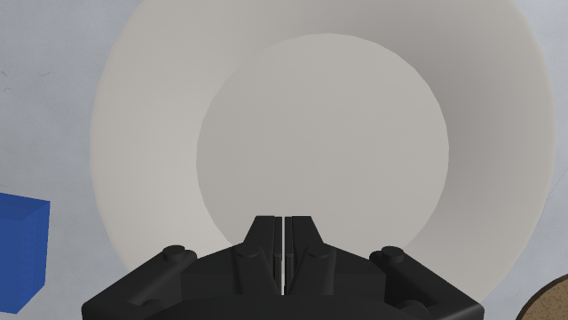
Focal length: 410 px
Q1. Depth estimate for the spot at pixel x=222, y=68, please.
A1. 20.5 centimetres or so.

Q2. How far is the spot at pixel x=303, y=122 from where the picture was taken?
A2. It's 21.6 centimetres away.

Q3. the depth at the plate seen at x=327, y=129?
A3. Approximately 21.7 centimetres.

